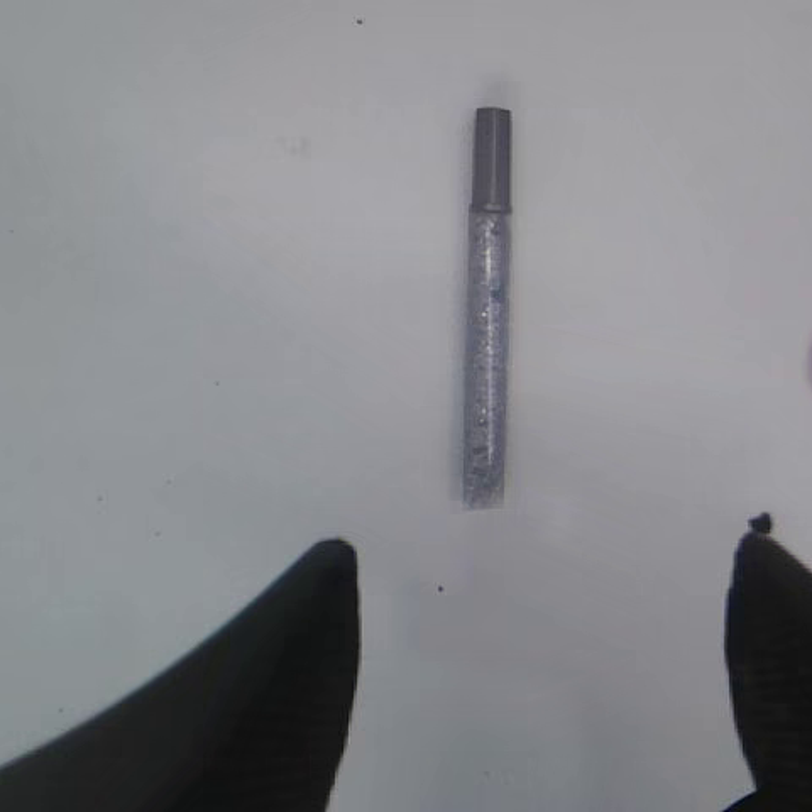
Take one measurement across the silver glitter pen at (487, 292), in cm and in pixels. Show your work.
Actual size: about 12.7 cm
Edge pixels: (482, 508), (492, 109)
Size in the image = sqrt((492 - 482)^2 + (508 - 109)^2) = 399 px
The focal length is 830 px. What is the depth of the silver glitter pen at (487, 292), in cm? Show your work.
Depth = focal length * actual size / size in the image = 830 * 12.7 / 399 = 26.4 cm
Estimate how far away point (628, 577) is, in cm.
29.2
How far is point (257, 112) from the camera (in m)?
0.26
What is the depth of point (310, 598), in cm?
9.9
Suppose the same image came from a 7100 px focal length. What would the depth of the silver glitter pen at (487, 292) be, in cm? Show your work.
Depth = focal length * actual size / size in the image = 7100 * 12.7 / 399 = 226.0 cm
